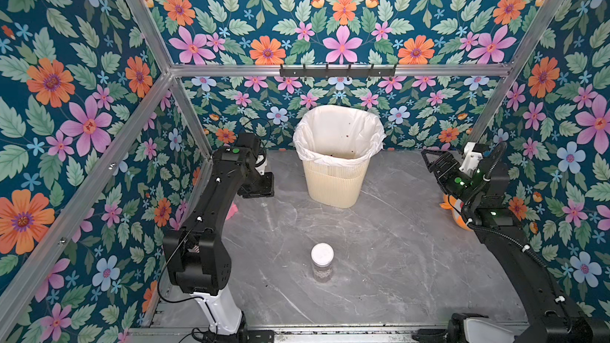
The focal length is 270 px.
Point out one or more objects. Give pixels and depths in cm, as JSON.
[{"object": "white plastic bin liner", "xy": [333, 134], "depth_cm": 98.7}]
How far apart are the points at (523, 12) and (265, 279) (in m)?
1.146
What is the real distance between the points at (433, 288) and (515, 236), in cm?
40.6
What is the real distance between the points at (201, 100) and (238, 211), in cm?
45.7
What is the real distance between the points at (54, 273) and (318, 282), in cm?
63.7
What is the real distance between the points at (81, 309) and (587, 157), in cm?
130.9
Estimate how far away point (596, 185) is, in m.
0.681
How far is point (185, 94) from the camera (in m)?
1.032
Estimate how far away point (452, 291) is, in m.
0.846
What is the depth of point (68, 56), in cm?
60.5
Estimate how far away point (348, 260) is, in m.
0.913
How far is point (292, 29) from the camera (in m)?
0.855
